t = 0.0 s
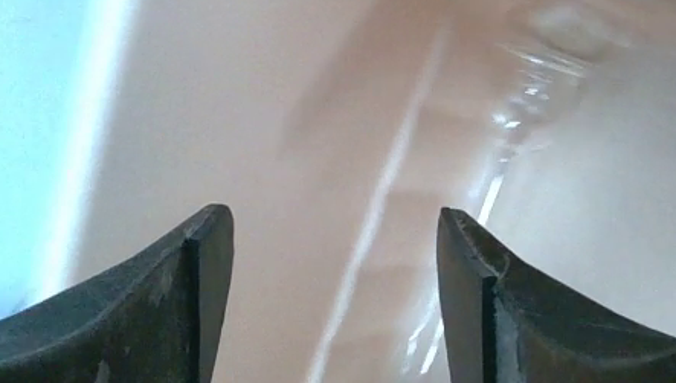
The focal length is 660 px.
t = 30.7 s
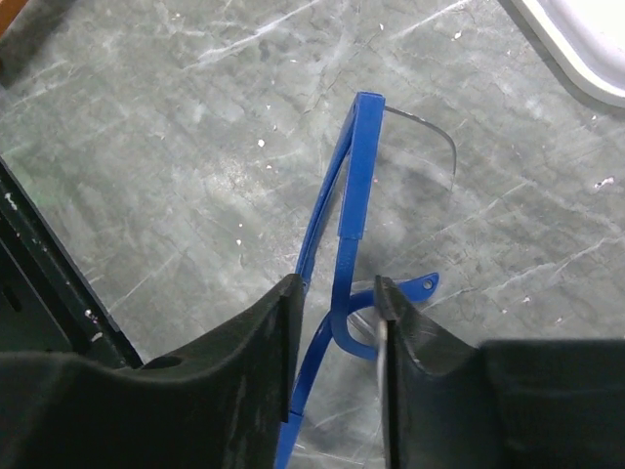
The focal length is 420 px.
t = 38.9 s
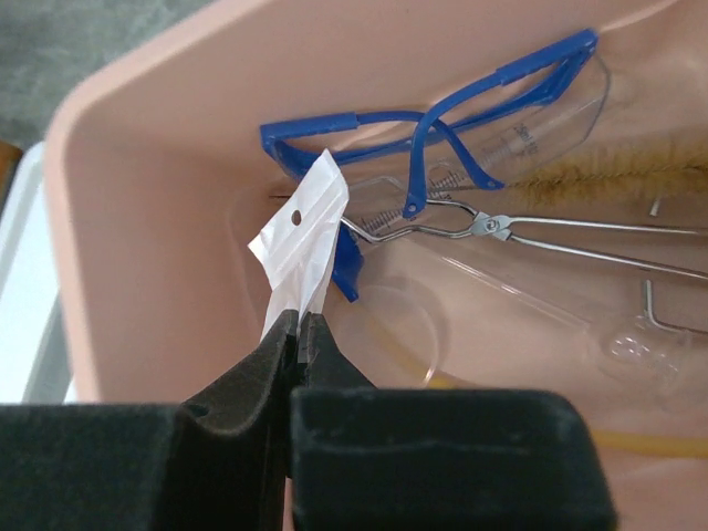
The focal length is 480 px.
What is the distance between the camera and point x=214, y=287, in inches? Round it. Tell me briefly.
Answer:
Estimated at 9 inches.
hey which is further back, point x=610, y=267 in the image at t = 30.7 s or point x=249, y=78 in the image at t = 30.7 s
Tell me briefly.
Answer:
The farther one is point x=249, y=78 in the image at t = 30.7 s.
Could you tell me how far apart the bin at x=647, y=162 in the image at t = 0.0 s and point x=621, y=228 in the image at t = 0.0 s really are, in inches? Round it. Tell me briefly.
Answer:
Estimated: 1 inch.
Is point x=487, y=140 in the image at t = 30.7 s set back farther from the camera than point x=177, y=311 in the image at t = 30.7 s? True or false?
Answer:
False.
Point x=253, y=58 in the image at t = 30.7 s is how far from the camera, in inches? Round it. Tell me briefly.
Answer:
7 inches, roughly.
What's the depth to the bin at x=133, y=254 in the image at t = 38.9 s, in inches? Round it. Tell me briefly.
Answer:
7 inches from the camera.
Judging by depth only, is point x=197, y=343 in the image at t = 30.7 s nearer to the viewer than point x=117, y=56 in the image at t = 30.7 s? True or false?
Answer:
True.
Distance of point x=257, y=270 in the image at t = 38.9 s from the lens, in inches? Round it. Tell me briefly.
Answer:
Looks like 10 inches.
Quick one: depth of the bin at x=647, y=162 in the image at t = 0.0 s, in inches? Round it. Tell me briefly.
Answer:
About 8 inches.
